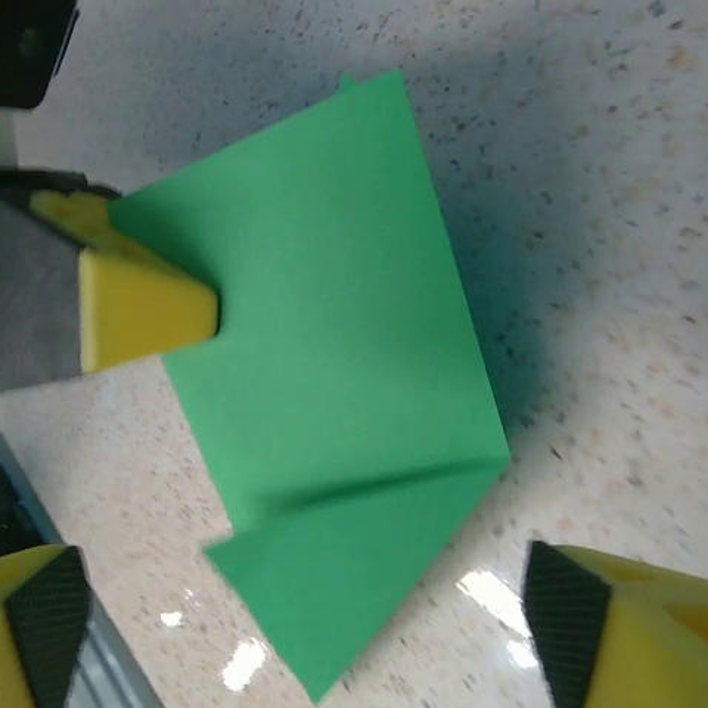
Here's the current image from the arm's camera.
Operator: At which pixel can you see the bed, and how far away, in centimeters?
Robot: The camera can't see the bed from here.
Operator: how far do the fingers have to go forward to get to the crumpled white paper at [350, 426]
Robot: I can't spot any crumpled white paper.
